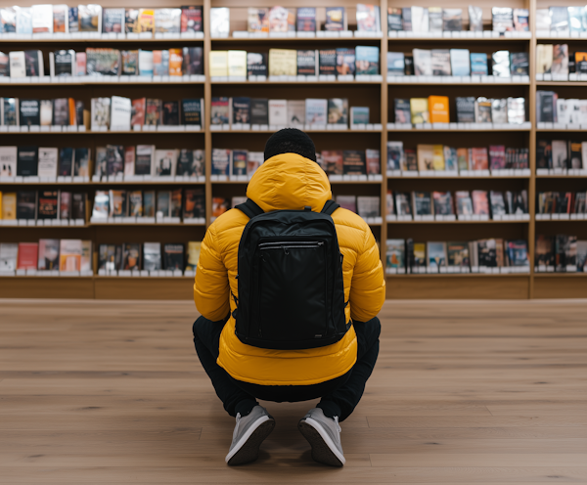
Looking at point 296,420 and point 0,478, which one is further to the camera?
point 296,420

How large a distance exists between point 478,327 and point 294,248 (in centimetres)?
232

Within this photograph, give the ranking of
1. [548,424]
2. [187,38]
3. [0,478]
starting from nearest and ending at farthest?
[0,478] → [548,424] → [187,38]

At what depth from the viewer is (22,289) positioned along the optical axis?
4121mm

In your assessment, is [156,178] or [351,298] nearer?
[351,298]

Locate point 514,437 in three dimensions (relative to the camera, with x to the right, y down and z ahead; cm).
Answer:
(73, 65, 165)

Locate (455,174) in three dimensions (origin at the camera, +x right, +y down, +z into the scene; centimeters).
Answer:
(131, -55, 401)

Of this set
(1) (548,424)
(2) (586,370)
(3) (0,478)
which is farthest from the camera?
(2) (586,370)

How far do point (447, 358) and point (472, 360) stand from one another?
118 mm

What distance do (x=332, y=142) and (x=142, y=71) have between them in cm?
166

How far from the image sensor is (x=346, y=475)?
4.66 ft

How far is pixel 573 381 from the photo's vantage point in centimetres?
218

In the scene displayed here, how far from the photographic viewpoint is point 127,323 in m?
3.31

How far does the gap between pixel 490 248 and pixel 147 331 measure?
2811 millimetres

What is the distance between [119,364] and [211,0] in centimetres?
318

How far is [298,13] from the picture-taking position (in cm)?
402

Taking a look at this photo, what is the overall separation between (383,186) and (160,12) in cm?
229

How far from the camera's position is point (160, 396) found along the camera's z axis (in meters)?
2.04

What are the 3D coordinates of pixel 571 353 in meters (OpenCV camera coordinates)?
(1.47, 0.59, 2.61)

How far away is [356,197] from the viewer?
423cm

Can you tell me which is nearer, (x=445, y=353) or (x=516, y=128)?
(x=445, y=353)

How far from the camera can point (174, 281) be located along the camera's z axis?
4086 mm

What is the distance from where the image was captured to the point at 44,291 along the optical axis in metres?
4.12
